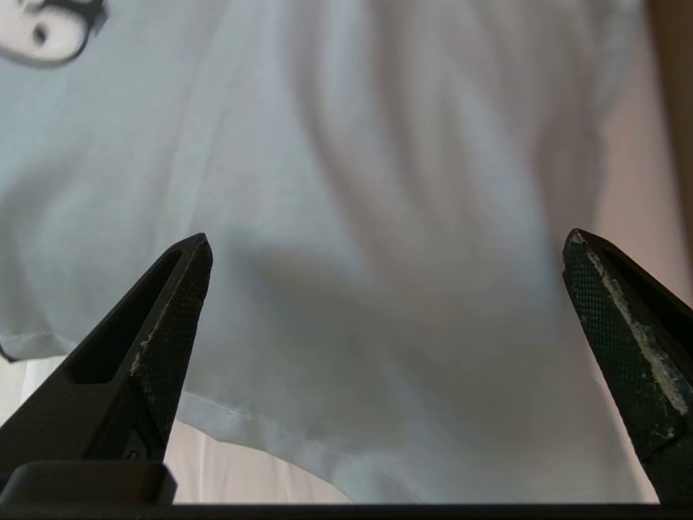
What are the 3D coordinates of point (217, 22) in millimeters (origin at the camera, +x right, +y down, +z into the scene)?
(-44, -81, 160)

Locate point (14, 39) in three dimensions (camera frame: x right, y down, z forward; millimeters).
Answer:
(-107, -71, 153)

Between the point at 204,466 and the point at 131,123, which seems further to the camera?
the point at 204,466

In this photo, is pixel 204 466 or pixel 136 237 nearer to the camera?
pixel 136 237

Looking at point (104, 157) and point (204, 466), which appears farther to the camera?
point (204, 466)

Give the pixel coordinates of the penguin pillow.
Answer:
(338, 217)

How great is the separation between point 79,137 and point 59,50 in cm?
2.9

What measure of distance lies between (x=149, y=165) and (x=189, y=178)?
0.01 meters

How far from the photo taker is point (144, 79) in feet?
0.51

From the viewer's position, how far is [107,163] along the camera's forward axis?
0.16 meters

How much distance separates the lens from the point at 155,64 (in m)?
0.15

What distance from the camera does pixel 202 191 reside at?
152 millimetres

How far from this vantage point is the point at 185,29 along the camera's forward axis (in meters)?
0.16

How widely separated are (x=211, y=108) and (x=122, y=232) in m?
0.05

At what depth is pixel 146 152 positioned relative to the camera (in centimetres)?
15.5

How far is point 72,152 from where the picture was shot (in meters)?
0.15

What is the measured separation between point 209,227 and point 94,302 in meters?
0.05

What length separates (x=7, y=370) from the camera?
338 mm
